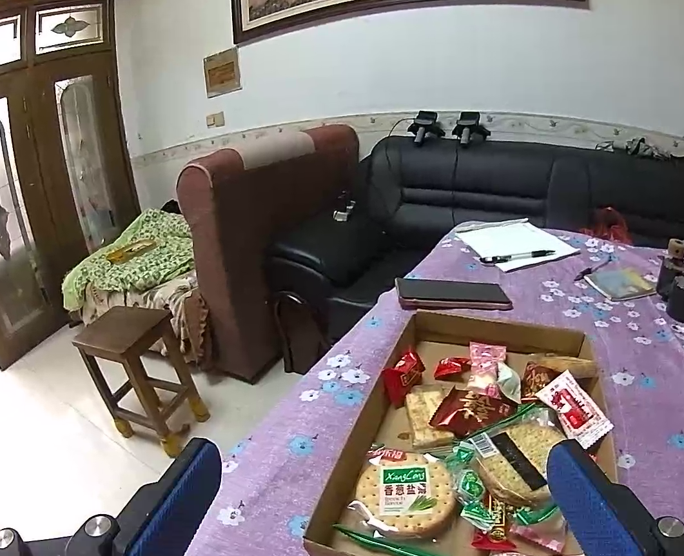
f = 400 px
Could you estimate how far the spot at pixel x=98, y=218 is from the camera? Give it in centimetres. 276.0
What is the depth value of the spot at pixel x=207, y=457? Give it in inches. 3.8
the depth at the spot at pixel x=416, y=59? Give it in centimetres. 169.4
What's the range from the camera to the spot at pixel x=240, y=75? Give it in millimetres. 2190
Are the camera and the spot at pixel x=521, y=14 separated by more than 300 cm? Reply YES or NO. NO
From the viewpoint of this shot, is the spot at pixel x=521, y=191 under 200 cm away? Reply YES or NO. YES
